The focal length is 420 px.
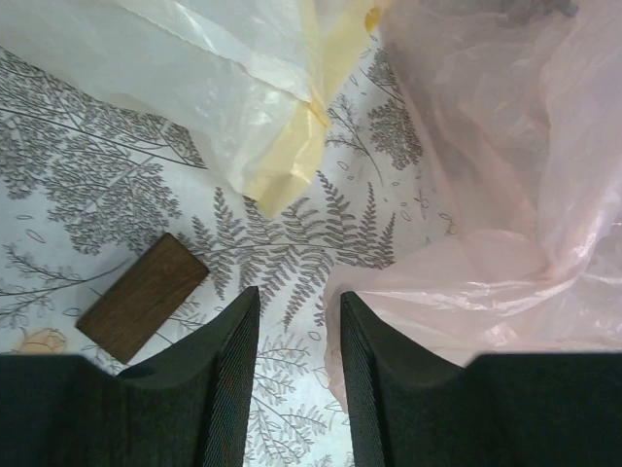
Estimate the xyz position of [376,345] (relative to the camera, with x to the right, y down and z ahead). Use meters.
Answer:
(0.014, 0.024, 0.090)

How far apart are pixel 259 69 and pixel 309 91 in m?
0.028

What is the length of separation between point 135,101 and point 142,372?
0.449 feet

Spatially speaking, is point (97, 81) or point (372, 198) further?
point (372, 198)

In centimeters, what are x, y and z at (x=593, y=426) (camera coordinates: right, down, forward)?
(2.1, 1.4, 3.0)

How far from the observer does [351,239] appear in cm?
27.2

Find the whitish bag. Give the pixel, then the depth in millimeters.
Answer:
[286, 161], 195 millimeters

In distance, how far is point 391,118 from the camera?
0.293 metres

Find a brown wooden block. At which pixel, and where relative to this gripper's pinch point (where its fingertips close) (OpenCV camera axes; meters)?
[144, 309], offset (-0.076, 0.016, 0.048)

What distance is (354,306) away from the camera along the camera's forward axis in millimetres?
120

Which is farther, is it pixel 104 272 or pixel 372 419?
pixel 104 272

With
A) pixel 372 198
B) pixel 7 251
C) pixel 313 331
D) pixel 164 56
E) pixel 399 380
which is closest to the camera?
pixel 399 380

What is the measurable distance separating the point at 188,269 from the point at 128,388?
0.560 feet

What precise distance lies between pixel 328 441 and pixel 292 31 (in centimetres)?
23.0

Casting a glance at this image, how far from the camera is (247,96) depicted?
171 millimetres

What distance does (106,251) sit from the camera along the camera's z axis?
8.01 inches

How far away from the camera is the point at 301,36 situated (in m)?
0.194

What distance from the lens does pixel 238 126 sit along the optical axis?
0.586ft

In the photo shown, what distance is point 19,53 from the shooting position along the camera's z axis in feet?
0.559
